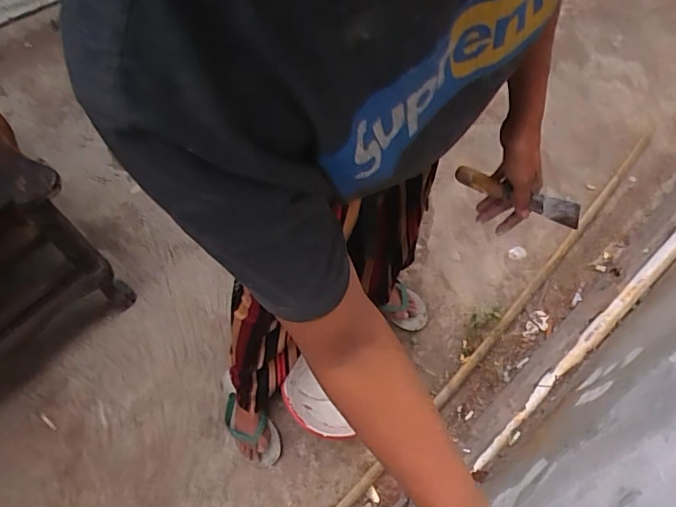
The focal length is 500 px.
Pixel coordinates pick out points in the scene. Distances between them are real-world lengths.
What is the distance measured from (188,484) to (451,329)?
29.51 inches

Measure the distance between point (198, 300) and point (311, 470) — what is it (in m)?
0.54

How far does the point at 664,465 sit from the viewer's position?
545 mm

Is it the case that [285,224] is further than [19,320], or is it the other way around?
[19,320]

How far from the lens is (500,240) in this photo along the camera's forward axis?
145.2cm

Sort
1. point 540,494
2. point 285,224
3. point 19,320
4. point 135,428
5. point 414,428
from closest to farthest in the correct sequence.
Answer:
point 285,224 < point 414,428 < point 540,494 < point 19,320 < point 135,428

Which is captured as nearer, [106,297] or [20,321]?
[20,321]

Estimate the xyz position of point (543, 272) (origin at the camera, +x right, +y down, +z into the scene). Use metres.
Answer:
(0.580, 0.053, 1.409)

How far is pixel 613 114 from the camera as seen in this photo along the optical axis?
67.80 inches

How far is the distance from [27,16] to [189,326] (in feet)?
4.55

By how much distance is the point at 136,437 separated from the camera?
1208mm

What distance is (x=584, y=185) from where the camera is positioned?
164.0 cm

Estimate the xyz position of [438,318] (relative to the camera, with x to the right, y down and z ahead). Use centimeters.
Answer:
(27.1, 17.4, 134.6)

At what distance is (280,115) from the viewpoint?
0.837ft

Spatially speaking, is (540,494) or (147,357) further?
(147,357)

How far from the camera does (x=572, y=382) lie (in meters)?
1.20

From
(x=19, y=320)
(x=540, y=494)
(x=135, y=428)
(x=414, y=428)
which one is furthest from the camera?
(x=135, y=428)

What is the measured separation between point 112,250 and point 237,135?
4.453 ft

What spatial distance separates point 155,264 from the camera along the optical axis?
57.15 inches

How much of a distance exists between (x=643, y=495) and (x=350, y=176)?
479mm

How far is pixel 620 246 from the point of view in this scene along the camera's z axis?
1.45m

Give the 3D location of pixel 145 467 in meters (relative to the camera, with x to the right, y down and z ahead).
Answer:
(-0.458, 0.510, 1.187)

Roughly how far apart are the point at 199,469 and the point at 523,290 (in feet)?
3.13
